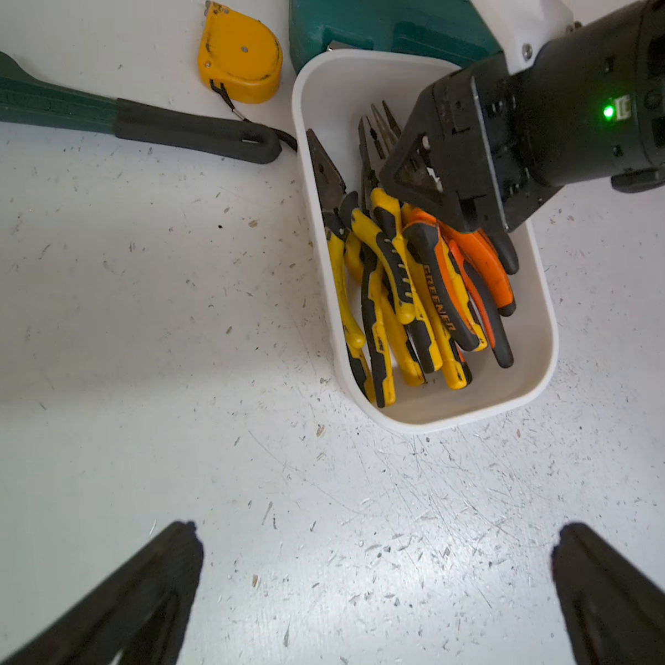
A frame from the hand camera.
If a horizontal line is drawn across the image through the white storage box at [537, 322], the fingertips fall below it.
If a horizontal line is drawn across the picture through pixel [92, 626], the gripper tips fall above it.
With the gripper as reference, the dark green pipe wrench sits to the left.
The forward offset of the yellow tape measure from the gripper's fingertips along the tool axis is 10.6 inches.
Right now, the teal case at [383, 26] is 12.8 inches from the gripper tips.
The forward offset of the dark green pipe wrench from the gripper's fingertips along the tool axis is 8.0 inches.
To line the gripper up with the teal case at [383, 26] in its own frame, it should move 0.1 inches right and 6.0 inches up.
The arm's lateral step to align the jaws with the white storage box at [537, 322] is 4.6 inches right.
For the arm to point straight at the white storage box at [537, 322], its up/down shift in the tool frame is 1.3 inches down.
